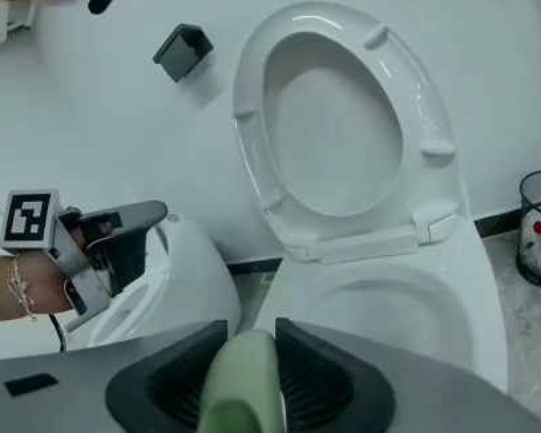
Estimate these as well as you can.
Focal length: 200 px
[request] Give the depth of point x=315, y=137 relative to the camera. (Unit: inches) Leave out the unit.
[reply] 14.1
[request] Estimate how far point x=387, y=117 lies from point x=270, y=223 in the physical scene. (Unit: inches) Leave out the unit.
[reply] 11.2
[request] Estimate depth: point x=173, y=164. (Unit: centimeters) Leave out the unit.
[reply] 90.3
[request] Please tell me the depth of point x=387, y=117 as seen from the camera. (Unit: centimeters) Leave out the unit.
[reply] 27.7
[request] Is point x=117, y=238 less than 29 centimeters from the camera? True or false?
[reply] True
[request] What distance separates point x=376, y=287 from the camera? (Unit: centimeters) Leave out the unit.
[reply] 35.9
